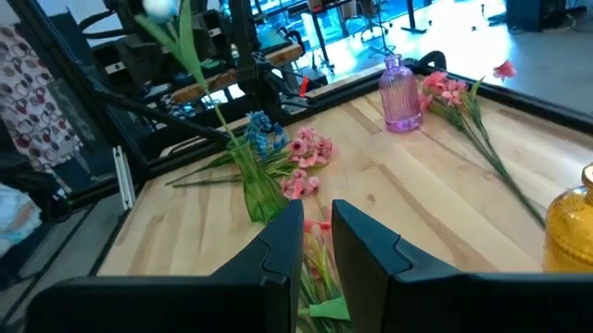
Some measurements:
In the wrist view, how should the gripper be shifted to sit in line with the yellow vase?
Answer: right by 16.7 cm; down by 4.7 cm
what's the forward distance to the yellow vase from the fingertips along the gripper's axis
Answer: 7.8 cm
